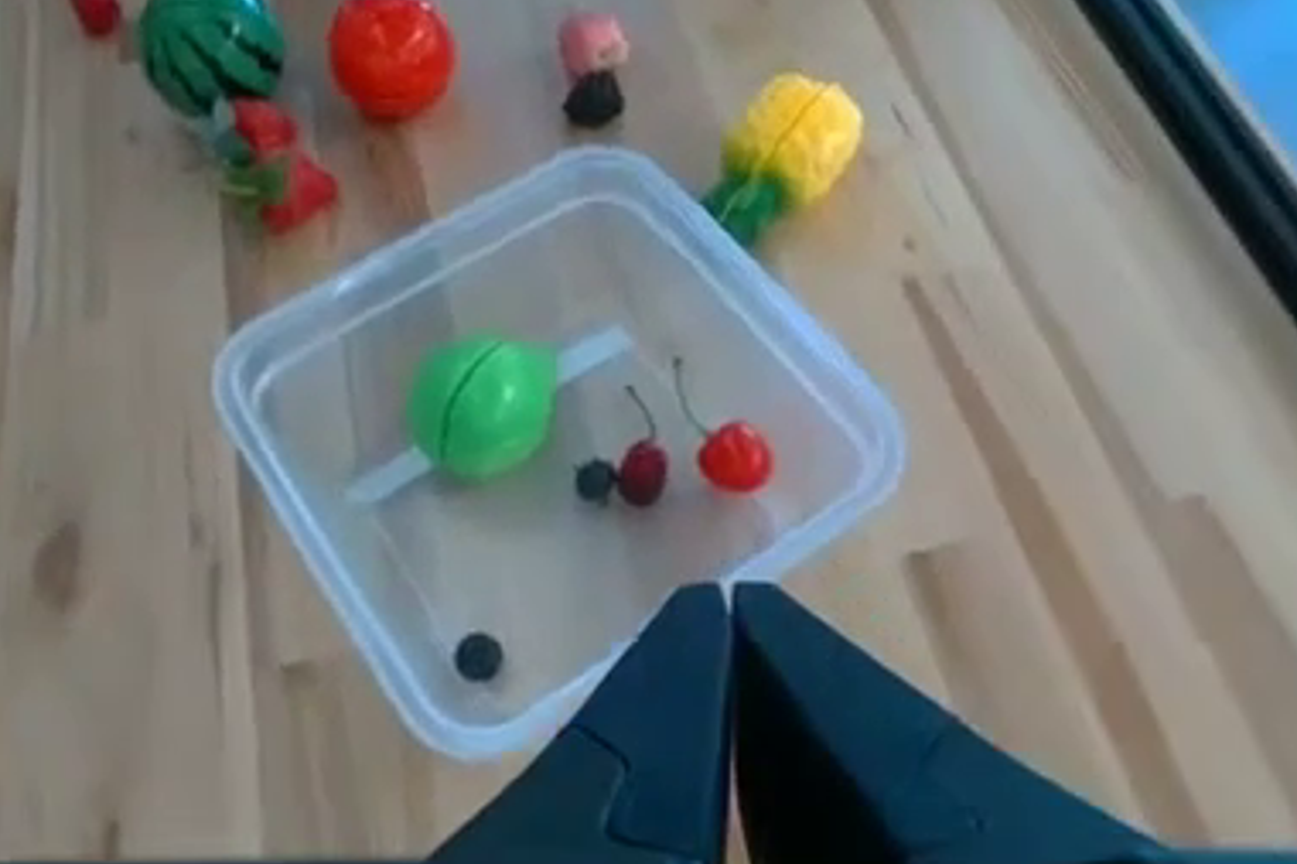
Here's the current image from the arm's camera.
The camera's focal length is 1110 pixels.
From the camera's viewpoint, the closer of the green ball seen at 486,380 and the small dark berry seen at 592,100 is the green ball.
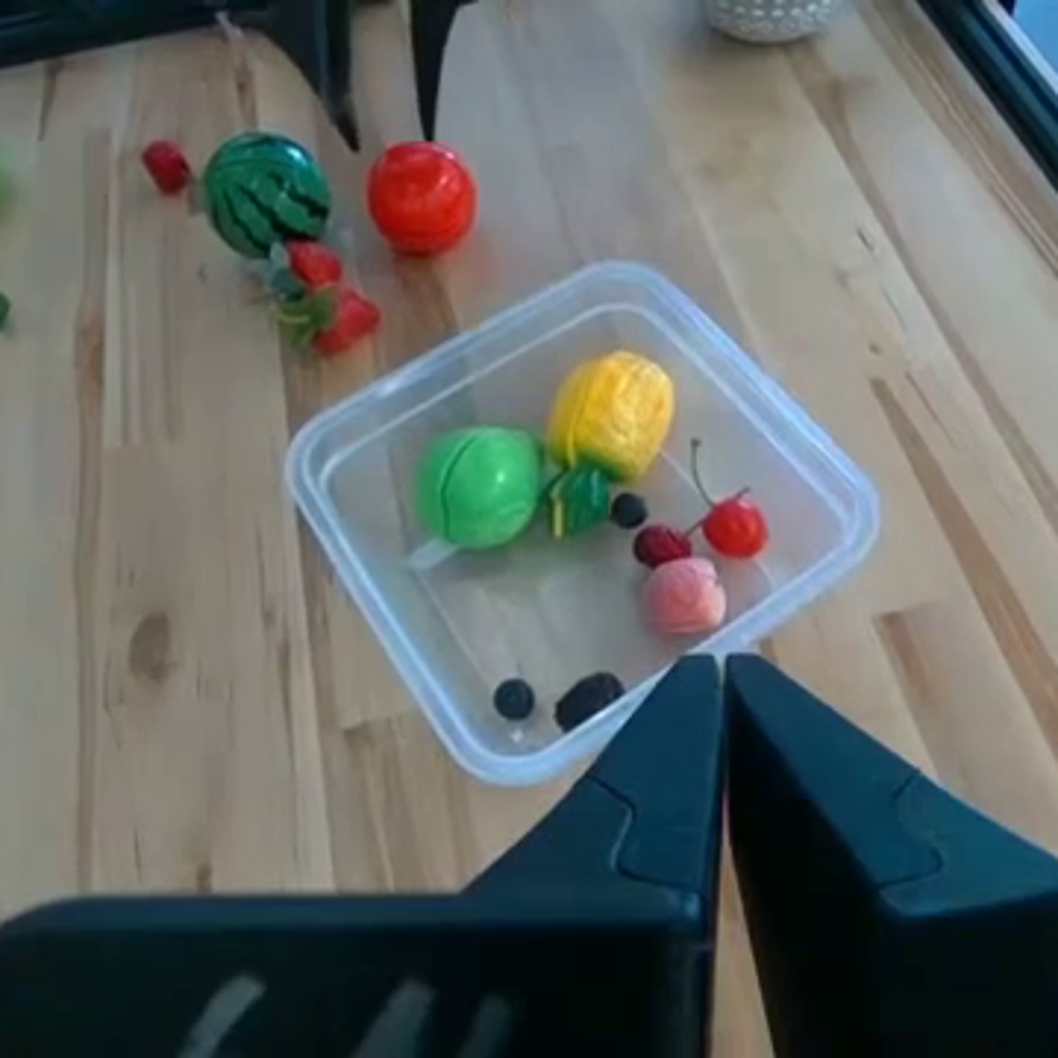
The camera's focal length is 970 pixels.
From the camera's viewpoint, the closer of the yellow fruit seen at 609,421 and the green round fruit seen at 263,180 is the yellow fruit.
